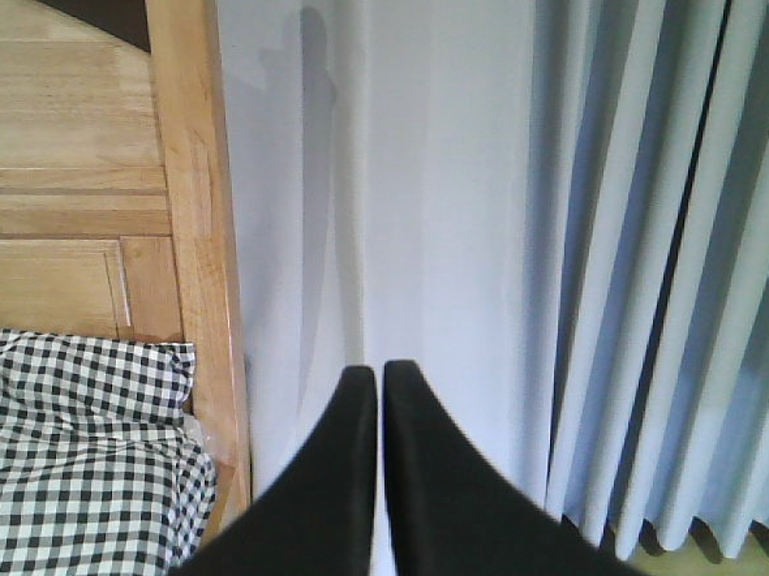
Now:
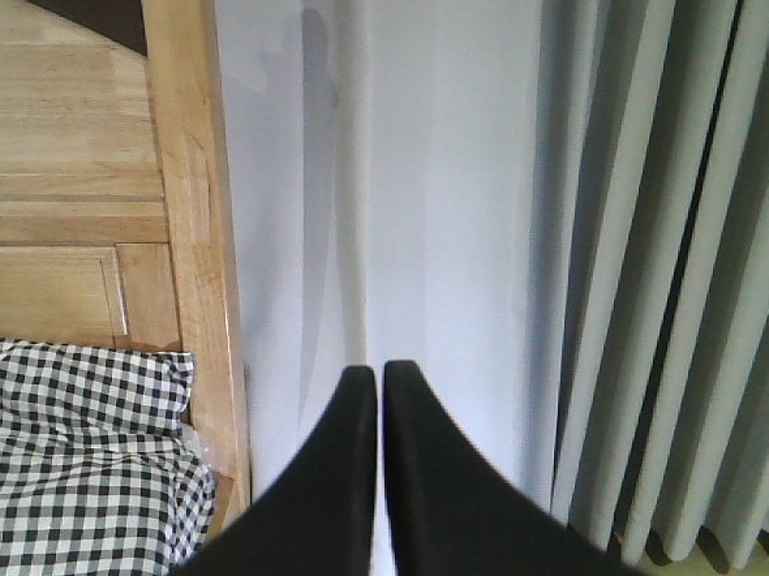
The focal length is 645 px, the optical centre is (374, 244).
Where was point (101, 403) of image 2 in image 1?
[104, 392]
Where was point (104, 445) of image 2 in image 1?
[108, 432]
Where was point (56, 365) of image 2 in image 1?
[61, 355]
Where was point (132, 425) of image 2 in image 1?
[135, 414]
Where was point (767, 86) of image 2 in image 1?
[757, 83]
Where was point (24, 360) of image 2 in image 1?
[29, 350]
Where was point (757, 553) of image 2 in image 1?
[749, 543]
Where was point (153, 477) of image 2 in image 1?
[156, 463]
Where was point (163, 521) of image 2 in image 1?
[166, 506]
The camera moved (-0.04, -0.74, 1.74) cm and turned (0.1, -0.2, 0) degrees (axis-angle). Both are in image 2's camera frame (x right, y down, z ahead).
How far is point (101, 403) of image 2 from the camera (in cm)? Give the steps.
Same point in image 1: (104, 392)
Lens distortion: small
Corrected for the turn = (104, 392) rotated by (-0.1, 0.2, 0) degrees = (107, 393)
Shift in y = 393 - 403 = -10 px
Pixels from centre = 393 - 244 = 149 px
Depth = (focal length * move down - pixels from centre * move ahead) / shift = (645 * (-0.74) - 149 * 1.74) / (-10) = (-477.3 - 259.26) / (-10) = -736.56 / (-10) = 73.7 cm
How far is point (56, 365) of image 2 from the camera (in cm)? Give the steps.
Same point in image 1: (61, 355)
Lens distortion: small
Corrected for the turn = (61, 355) rotated by (-0.1, 0.2, 0) degrees = (64, 356)
Shift in y = 356 - 365 = -9 px, too small to triangulate
Estimated depth: about 75.9 cm
